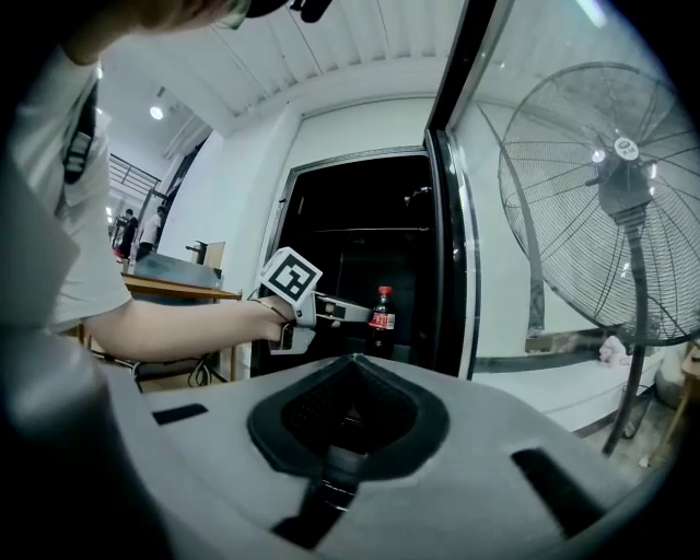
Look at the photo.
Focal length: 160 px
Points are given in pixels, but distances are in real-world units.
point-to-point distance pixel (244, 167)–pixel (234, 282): 40.1 inches
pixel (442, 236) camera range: 7.7 inches
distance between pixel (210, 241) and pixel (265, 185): 24.8 inches
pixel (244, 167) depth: 44.9 inches
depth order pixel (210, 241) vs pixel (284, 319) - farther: pixel (210, 241)
